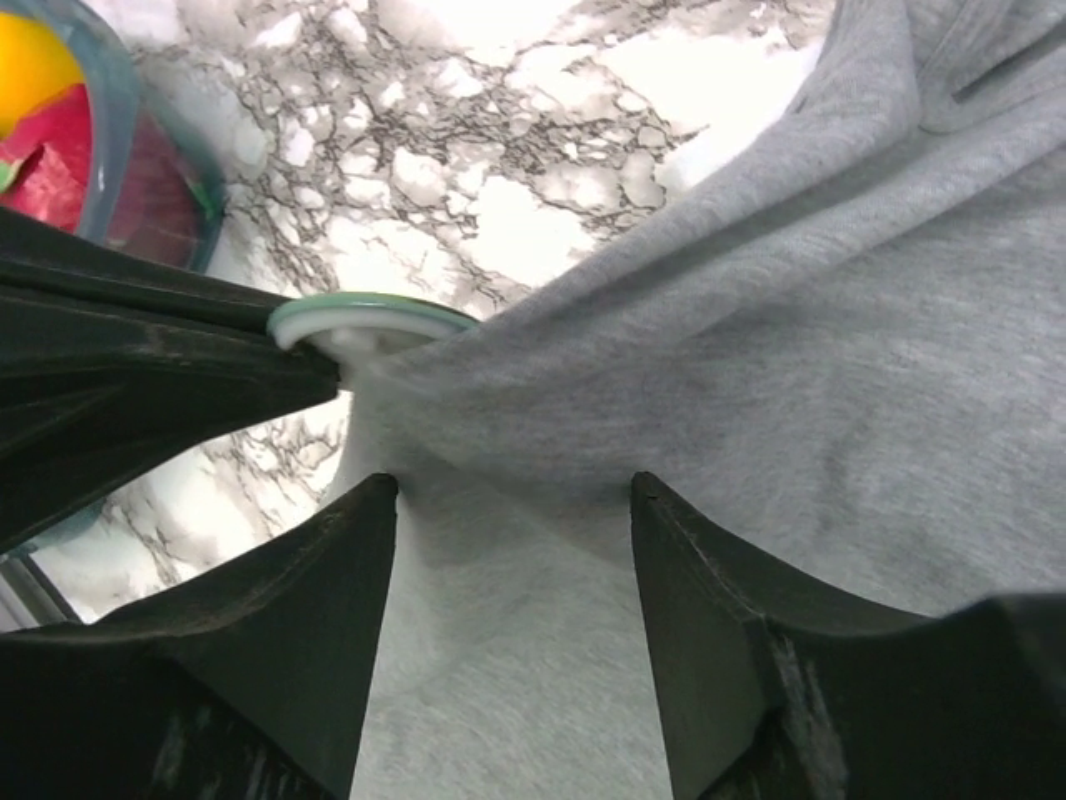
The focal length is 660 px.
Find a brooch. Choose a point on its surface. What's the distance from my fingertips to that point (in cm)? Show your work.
Where the fingertips would meet: pixel (510, 490), depth ≈ 14.9 cm
Brooch: pixel (377, 314), depth ≈ 10.7 cm
Ahead = object depth - fingertip depth = 10.7 - 14.9 = -4.2 cm
Right of the fingertips ≈ -2.0 cm
Down from the fingertips ≈ -3.4 cm
Total distance = √(ahead² + right² + down²) = √((-4.2)² + (-2.0)² + (-3.4)²) = 5.8 cm
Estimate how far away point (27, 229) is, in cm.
9.4
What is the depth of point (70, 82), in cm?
36.3
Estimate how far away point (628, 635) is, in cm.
25.5
